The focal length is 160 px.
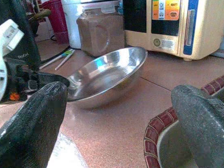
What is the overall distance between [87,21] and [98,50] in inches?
3.01

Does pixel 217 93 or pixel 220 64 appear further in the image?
pixel 220 64

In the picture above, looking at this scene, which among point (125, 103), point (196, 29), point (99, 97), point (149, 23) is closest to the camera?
point (99, 97)

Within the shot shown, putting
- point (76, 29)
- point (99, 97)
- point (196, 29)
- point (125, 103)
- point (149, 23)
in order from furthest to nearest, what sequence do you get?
point (76, 29) → point (149, 23) → point (196, 29) → point (125, 103) → point (99, 97)

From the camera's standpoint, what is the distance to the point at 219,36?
0.35m

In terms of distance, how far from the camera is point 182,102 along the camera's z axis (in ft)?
0.29

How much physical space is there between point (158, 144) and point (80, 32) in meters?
0.38

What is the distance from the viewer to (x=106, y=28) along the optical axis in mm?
418

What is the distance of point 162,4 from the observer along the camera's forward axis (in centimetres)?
34.4

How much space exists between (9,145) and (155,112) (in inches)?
8.27

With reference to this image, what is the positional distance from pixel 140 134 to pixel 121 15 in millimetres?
337

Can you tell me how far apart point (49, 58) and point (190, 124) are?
1.596ft

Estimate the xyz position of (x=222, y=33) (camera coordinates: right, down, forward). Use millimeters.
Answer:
(245, -111, 363)

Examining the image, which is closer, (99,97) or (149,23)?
(99,97)

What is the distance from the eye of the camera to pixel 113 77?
0.976 ft

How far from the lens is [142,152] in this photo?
0.18 metres

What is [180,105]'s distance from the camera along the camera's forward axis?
3.58 inches

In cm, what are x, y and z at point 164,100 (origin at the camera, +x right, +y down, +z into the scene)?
(8.2, 2.6, 25.9)

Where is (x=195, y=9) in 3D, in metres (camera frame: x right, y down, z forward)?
(0.154, -0.138, 0.299)

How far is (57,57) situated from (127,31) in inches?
8.57

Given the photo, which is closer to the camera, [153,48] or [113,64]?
[113,64]

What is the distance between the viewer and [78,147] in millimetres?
193

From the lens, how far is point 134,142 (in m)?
0.19
